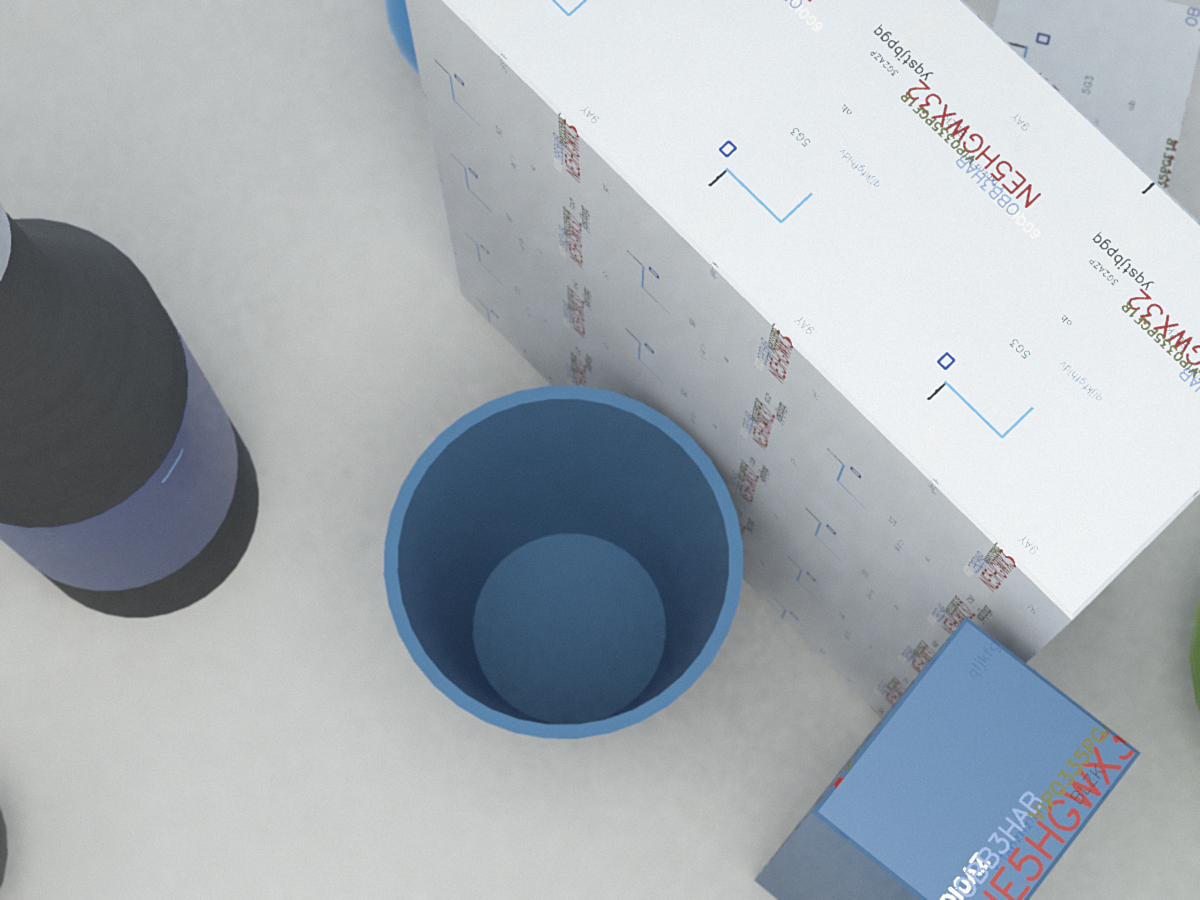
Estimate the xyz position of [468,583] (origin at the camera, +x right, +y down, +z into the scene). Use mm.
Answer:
(-32, 33, 631)

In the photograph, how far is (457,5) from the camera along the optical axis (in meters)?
0.46

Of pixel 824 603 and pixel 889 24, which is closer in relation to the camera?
pixel 889 24

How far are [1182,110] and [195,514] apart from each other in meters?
0.28

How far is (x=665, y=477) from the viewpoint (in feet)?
1.92

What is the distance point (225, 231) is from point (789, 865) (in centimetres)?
23.5

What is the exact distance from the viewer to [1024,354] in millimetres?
444

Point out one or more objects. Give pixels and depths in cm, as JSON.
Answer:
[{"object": "box", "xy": [956, 788], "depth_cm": 45.5}]

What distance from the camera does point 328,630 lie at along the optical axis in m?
0.65

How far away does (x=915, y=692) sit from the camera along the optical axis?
459 mm

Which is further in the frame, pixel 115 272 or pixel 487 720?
pixel 487 720

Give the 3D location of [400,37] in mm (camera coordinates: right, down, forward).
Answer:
(-50, -103, 647)

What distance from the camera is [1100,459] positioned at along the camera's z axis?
1.441ft

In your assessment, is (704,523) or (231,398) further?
(231,398)

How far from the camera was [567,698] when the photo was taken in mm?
640

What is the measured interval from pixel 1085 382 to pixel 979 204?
0.04 metres

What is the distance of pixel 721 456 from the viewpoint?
0.56 metres

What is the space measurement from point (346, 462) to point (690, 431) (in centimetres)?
12.5
